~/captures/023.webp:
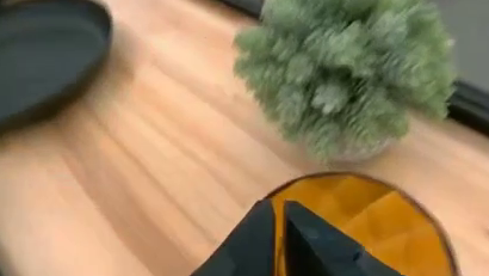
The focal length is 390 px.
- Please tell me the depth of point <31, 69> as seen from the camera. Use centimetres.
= 47.1
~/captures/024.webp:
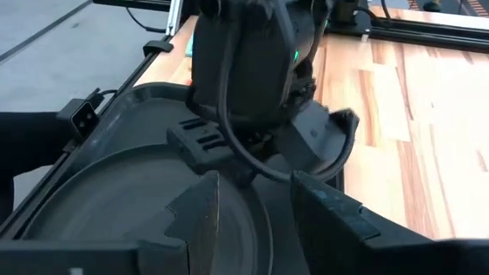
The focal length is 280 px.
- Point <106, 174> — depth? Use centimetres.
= 35.4
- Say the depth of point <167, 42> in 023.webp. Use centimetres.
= 48.1
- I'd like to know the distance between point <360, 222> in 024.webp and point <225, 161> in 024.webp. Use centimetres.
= 17.0
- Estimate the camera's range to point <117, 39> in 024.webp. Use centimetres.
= 206.5
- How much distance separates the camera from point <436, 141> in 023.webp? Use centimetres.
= 33.8
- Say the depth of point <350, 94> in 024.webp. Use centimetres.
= 50.1
